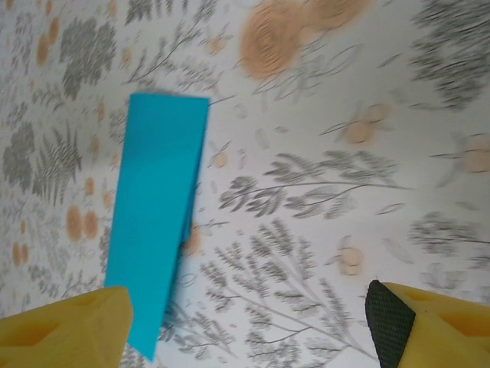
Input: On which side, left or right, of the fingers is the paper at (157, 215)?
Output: left
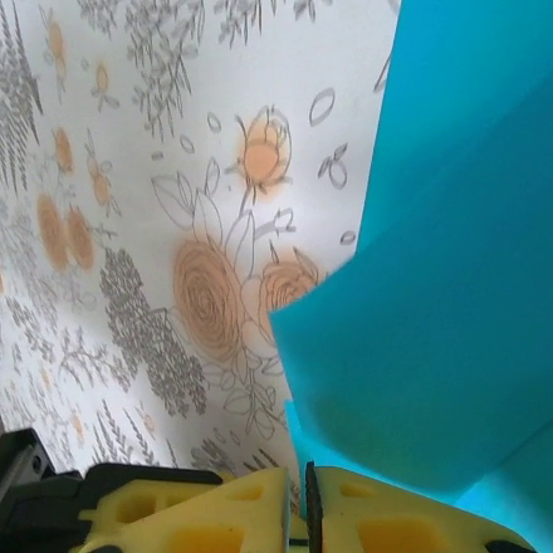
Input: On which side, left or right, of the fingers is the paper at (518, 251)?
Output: right
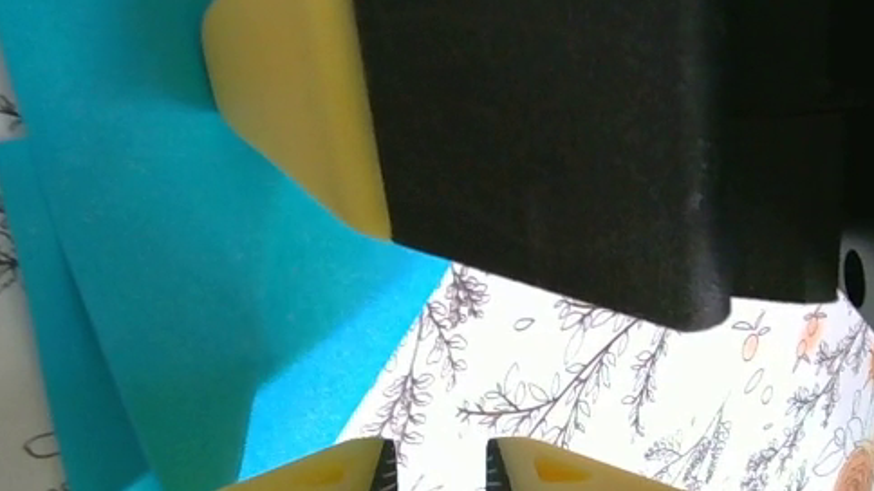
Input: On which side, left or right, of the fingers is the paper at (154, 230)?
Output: left
